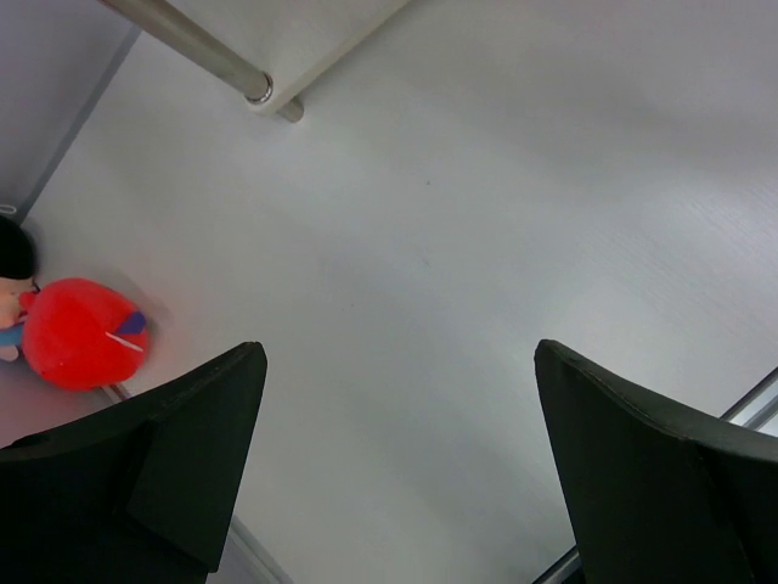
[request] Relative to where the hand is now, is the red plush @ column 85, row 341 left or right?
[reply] left
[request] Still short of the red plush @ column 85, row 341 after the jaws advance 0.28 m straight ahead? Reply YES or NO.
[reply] NO
